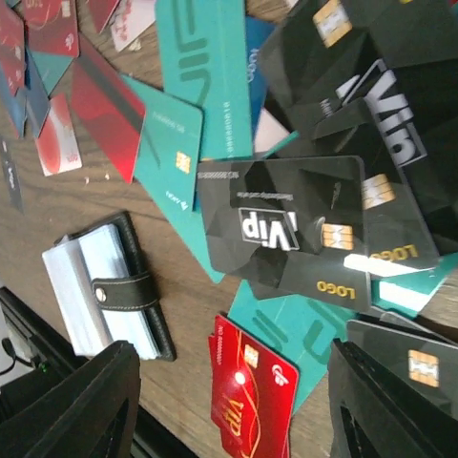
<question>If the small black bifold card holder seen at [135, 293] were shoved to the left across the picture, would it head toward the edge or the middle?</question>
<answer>The edge</answer>
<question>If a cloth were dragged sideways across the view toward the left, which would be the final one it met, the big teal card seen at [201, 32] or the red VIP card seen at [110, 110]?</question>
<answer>The red VIP card</answer>
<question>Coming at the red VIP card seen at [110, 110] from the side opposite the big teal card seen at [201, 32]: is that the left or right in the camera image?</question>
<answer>Left</answer>
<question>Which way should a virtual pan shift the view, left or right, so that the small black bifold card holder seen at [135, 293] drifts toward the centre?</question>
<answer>Left</answer>
